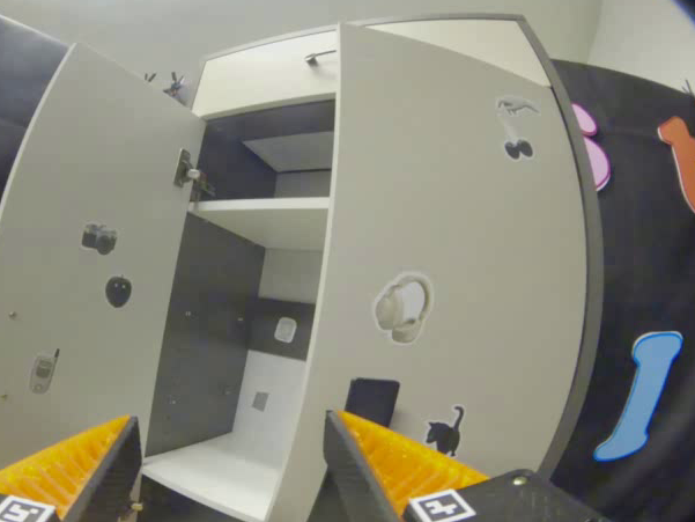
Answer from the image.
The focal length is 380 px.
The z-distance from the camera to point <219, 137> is 0.540 m.
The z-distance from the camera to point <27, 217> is 0.251 m.
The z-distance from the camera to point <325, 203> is 0.440 m.
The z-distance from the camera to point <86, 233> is 0.321 m.
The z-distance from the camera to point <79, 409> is 0.308 m.
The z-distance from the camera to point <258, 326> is 0.706 m.
